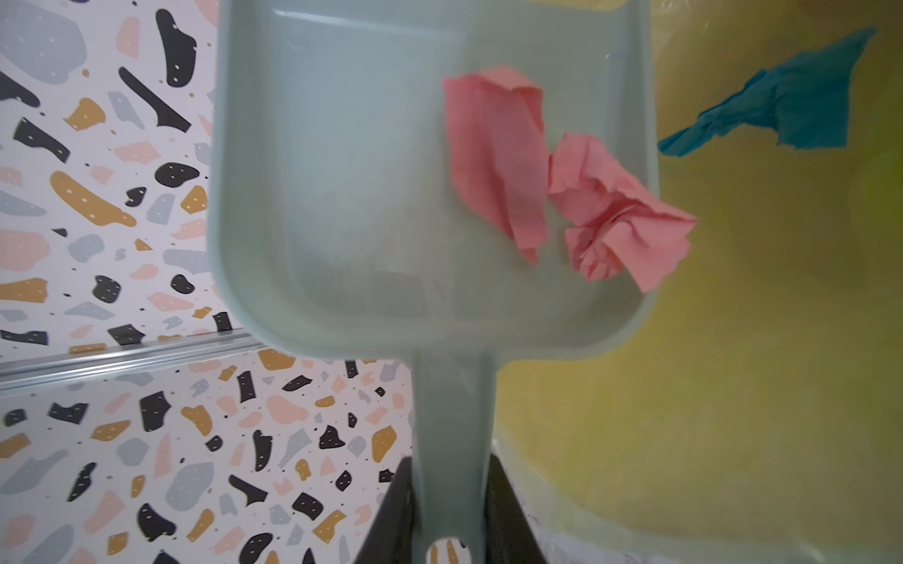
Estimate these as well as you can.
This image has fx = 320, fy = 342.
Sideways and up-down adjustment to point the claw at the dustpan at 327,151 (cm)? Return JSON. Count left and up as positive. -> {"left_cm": 3.4, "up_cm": 8.2}
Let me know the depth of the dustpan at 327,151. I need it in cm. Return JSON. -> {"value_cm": 9.6}
